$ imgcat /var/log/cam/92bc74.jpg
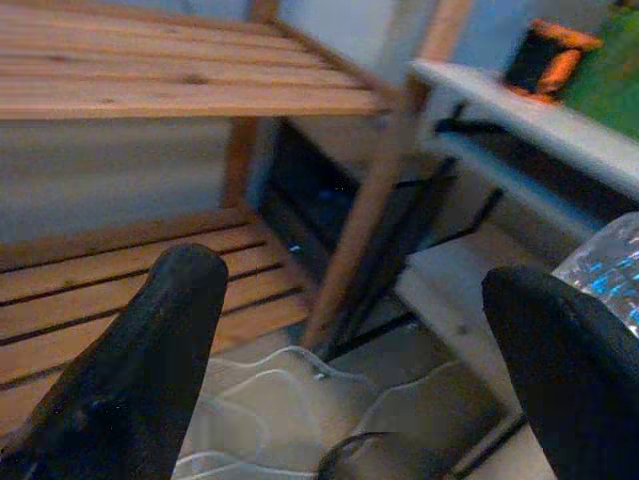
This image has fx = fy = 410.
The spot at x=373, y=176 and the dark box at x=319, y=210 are 31.4 centimetres apart.
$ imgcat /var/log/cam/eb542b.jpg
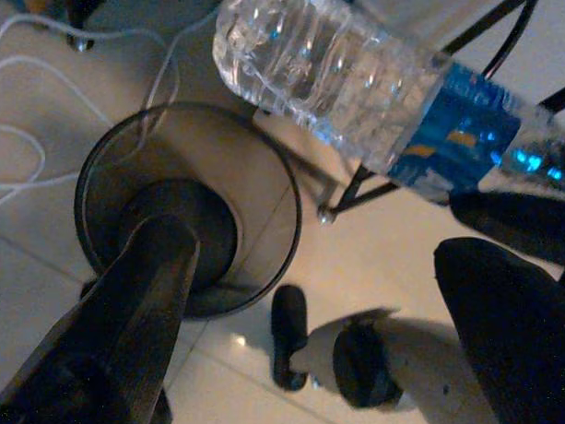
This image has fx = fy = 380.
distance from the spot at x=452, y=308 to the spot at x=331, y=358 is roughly 31.0 centimetres
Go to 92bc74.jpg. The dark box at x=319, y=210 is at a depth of 95.9 centimetres.
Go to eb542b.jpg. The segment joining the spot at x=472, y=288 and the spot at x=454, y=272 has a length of 0.9 centimetres.
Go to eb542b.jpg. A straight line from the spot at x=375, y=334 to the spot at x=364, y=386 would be 4.4 centimetres long.
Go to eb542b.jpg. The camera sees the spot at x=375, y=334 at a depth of 32.6 centimetres.
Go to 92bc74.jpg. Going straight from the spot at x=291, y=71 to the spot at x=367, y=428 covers 72.0 centimetres.
